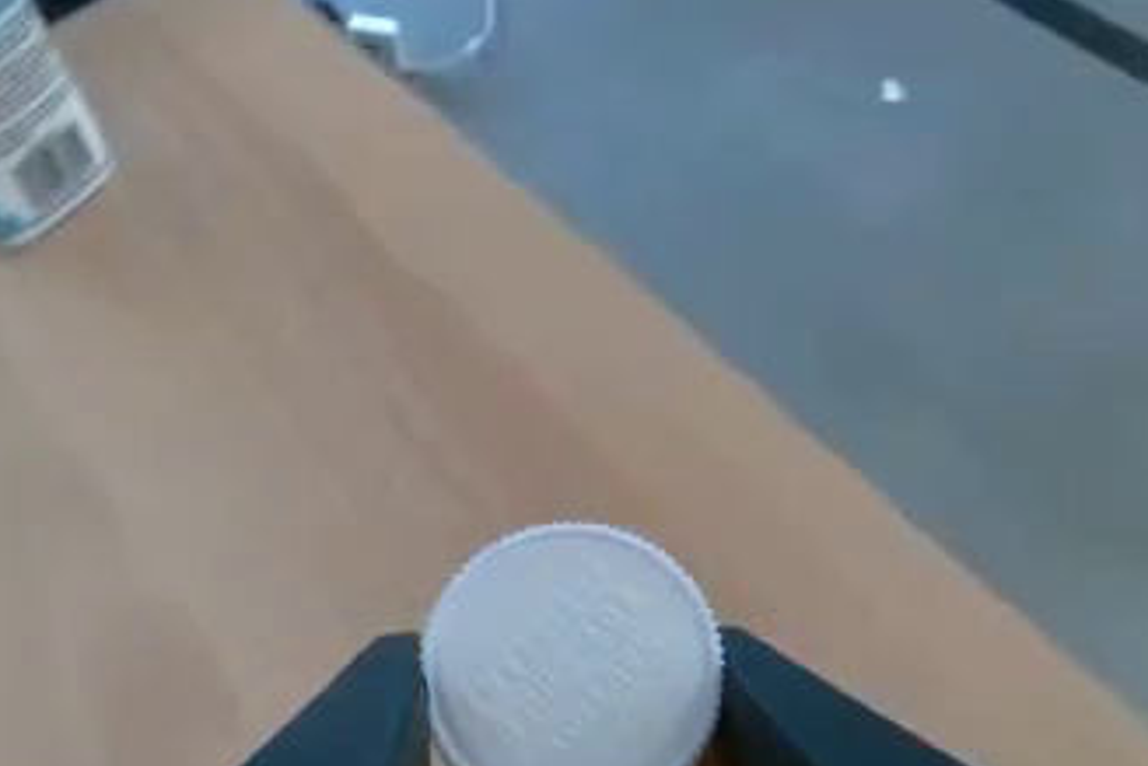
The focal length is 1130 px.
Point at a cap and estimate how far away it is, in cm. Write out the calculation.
Pixel: (568, 655)
Opposite edges: (428, 678), (719, 678)
Span in pixels = 719 − 428 = 291 px
Physical span ≈ 2.4 cm
Depth = focal length × physical span ÷ span in pixels = 1130 × 2.4 ÷ 291 = 9.3 cm
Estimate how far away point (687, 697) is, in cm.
9.3
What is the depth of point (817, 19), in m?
1.698
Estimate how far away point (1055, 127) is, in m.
1.537
